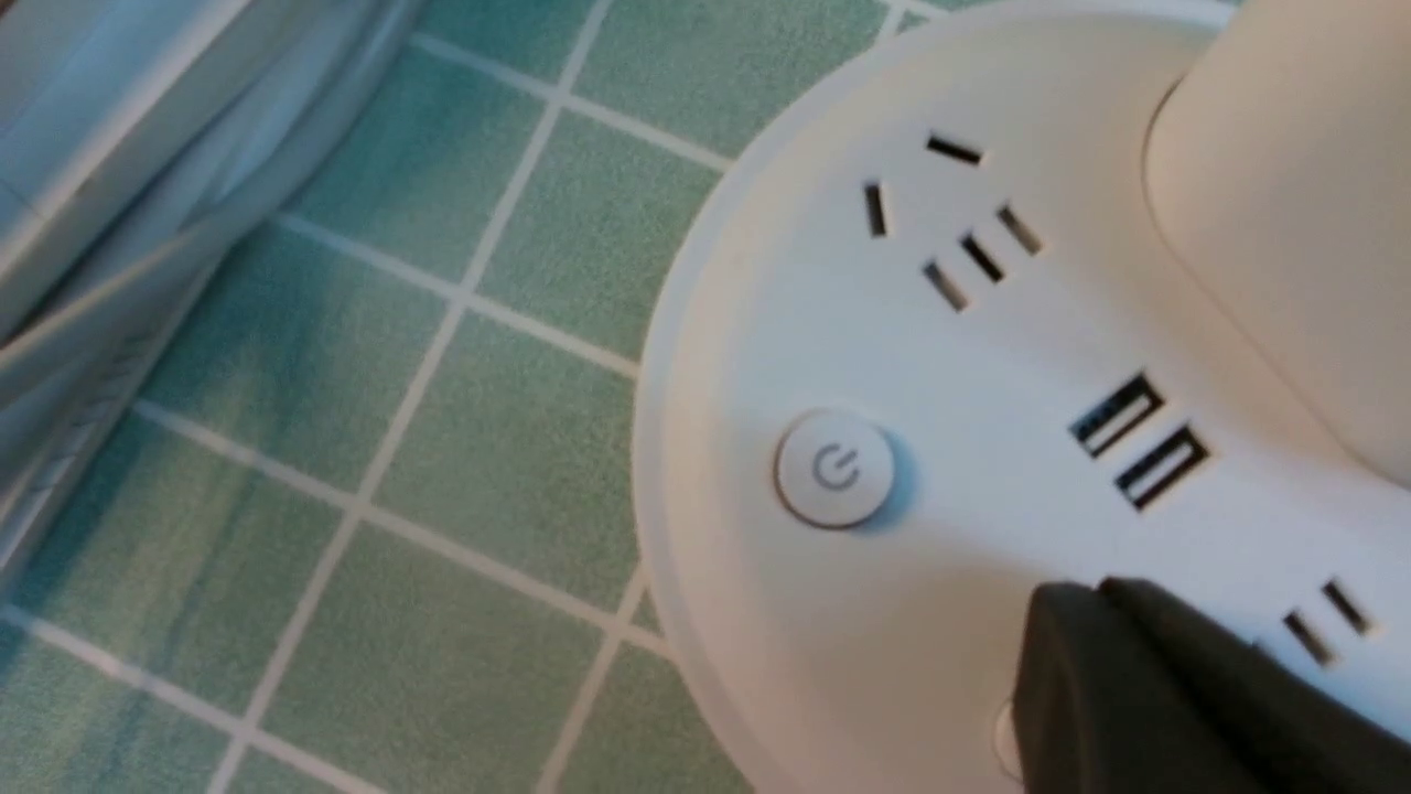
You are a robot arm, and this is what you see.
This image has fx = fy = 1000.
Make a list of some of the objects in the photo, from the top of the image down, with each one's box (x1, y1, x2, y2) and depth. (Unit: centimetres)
1. white round power strip: [634, 0, 1411, 794]; 13.6 cm
2. white cable: [0, 0, 424, 408]; 14.9 cm
3. white cable: [31, 0, 384, 323]; 16.5 cm

